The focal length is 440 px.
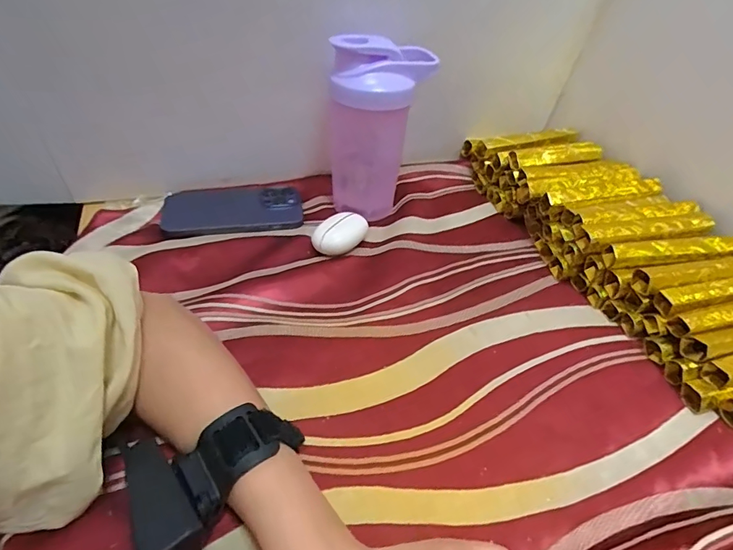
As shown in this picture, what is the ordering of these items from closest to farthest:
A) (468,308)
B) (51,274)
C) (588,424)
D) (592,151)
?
1. (51,274)
2. (588,424)
3. (468,308)
4. (592,151)

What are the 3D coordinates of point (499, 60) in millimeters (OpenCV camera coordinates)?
(162, -260, 531)

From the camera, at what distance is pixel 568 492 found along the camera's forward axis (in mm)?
287

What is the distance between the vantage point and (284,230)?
18.49 inches

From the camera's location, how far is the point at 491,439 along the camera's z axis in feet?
1.025

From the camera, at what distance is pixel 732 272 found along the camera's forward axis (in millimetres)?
380

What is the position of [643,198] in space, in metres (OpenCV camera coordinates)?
(0.285, -0.079, 0.452)

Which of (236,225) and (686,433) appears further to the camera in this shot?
(236,225)

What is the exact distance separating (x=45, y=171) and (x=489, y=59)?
0.501 meters

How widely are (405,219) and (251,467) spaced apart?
31.8 centimetres

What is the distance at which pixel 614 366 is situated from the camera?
0.366 metres

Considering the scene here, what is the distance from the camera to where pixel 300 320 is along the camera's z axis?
380 mm

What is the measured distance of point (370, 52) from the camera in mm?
390

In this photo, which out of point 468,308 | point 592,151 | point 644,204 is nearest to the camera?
point 468,308

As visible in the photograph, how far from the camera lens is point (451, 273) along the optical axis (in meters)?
0.439

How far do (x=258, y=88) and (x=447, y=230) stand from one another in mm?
251

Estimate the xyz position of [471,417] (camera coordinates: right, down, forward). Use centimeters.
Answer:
(7.8, 10.5, 32.3)

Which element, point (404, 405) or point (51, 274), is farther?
point (404, 405)

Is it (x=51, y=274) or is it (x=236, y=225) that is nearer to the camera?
(x=51, y=274)

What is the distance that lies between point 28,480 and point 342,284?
10.22 inches

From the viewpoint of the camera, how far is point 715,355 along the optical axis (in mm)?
336

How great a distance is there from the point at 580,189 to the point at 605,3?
25.7cm
